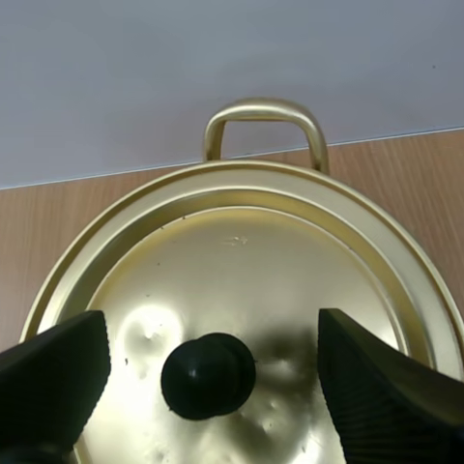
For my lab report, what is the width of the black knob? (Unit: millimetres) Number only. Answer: 33
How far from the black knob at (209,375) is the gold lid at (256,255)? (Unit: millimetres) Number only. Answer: 53
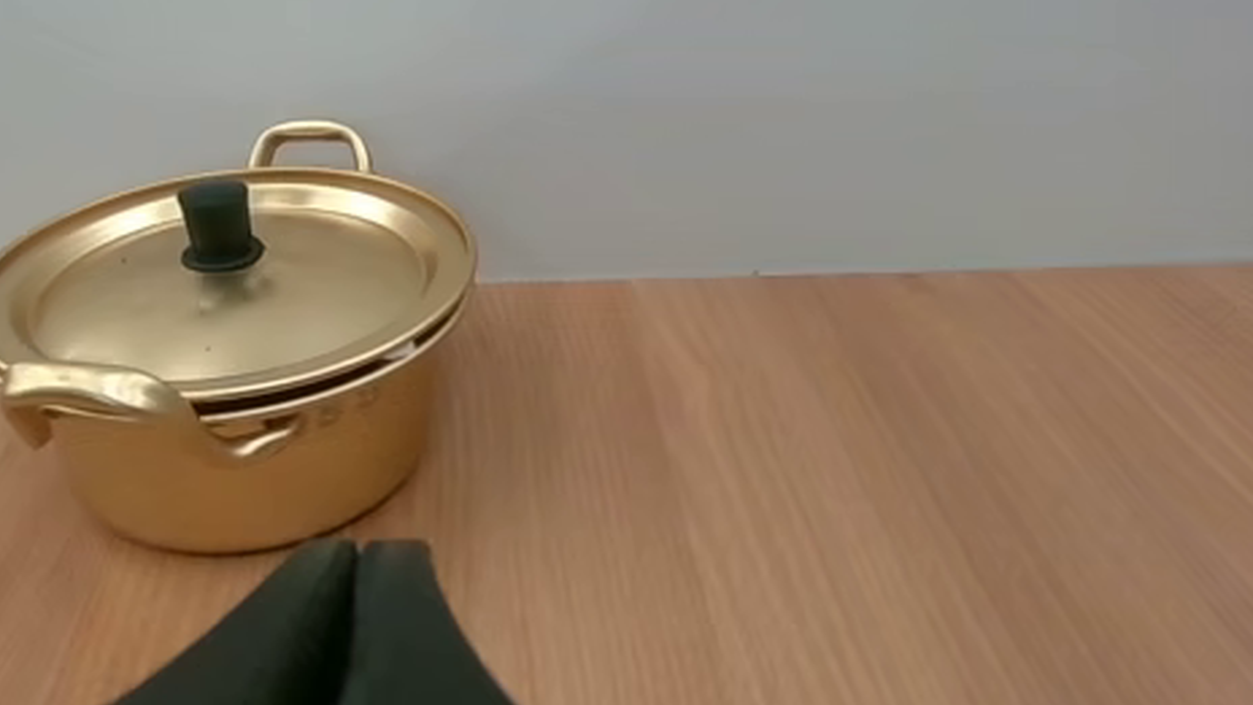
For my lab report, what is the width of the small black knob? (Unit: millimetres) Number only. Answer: 22
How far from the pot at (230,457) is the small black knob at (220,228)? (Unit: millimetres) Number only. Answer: 85
